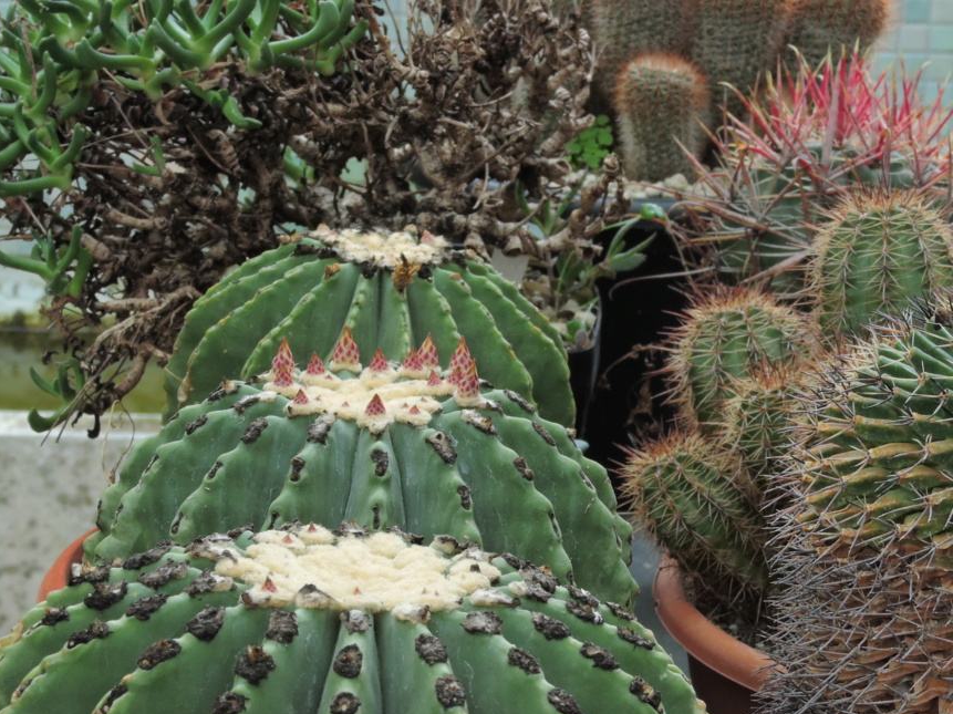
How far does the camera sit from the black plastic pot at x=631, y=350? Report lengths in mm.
1139 mm.
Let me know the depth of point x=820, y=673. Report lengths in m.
0.723 m.
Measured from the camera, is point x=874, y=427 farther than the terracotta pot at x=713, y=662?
No.
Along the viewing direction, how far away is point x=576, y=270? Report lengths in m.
1.037 m.
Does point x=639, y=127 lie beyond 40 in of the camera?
Yes.
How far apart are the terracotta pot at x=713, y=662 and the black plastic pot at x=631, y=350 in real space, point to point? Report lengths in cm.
33.2 cm.
